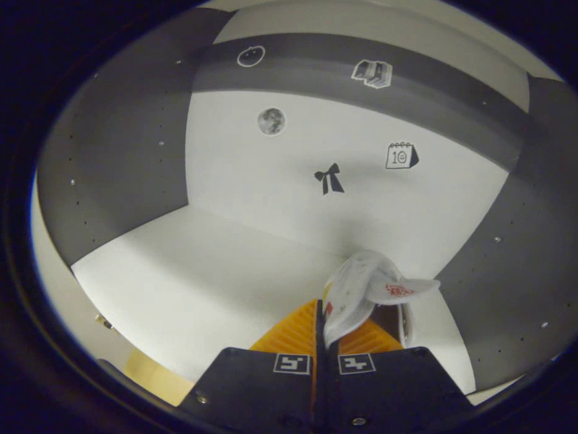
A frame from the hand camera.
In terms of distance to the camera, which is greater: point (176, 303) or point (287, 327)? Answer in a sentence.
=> That would be point (176, 303).
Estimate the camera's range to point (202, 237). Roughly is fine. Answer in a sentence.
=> The camera is 278 millimetres from point (202, 237).
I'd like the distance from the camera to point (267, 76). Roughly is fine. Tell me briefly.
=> Somewhere near 194 millimetres.
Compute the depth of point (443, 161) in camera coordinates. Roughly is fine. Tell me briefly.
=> 175 millimetres from the camera.
